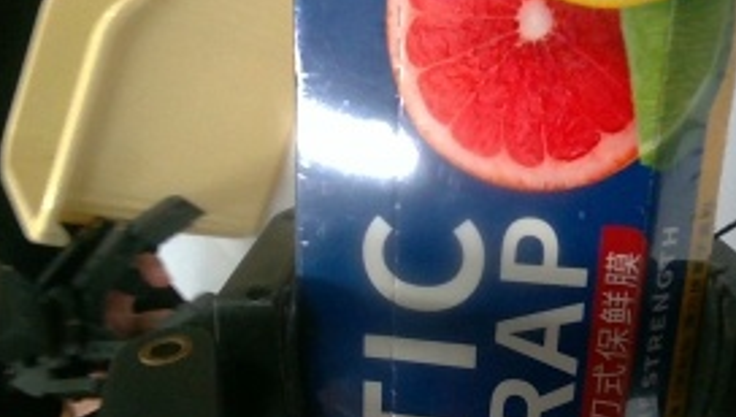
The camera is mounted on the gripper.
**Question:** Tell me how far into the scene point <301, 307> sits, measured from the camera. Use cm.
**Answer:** 7.6

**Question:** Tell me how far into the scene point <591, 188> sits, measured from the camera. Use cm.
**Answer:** 6.4

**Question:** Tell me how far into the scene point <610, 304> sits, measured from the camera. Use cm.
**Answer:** 6.6

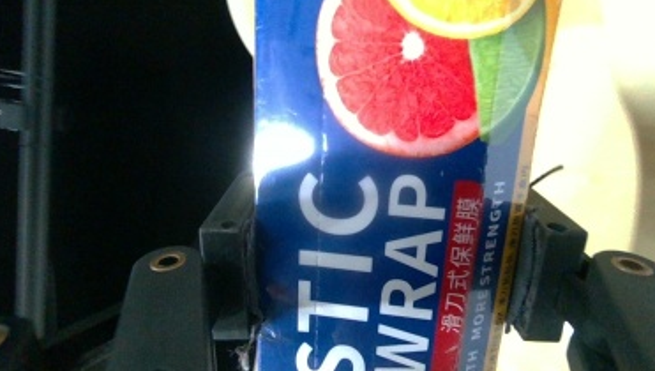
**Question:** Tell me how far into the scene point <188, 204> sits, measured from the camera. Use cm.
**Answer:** 88.0

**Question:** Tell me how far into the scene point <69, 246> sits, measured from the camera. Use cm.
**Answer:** 77.5

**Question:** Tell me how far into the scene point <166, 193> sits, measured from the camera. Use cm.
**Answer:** 85.0

